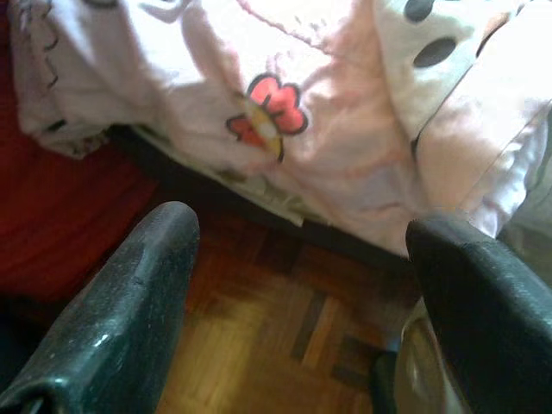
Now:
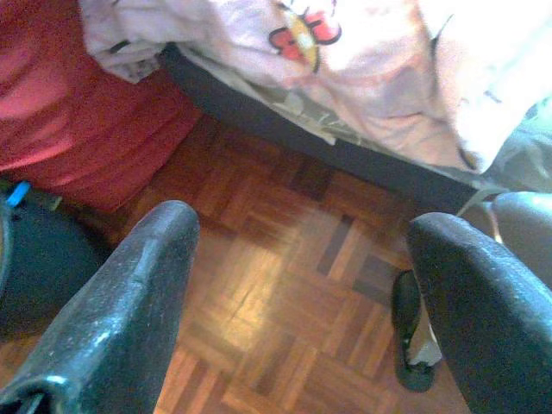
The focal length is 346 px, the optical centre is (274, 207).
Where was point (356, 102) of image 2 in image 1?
[327, 194]
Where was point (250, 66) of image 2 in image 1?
[206, 151]
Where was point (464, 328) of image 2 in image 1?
on the gripper
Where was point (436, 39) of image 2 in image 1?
[417, 139]
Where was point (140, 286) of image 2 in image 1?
on the gripper
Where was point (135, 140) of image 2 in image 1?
[81, 219]
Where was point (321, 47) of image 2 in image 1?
[285, 138]
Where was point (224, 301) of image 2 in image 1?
[186, 402]
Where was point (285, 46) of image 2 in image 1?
[244, 132]
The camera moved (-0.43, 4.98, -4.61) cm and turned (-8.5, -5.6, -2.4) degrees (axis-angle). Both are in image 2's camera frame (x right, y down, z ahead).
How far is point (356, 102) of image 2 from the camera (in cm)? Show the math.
Same point in image 1: (327, 194)
Lens distortion: small
With the camera's turn undone = (327, 194) rotated by (8.5, 5.6, 2.4) degrees = (365, 144)
Parallax in y = 144 - 102 = 42 px
Pixels from centre = 144 - 207 = -63 px
Depth = (focal length × move down - pixels from centre × move ahead) / parallax = (346 × 4.98 - (-63) × (-4.61)) / 42 = (1723.08 - 290.43) / 42 = 1432.65 / 42 = 34.1 cm
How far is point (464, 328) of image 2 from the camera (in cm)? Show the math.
Same point in image 1: it moves with the camera, so can't triangulate
Depth by eye ≈ 7.4 cm
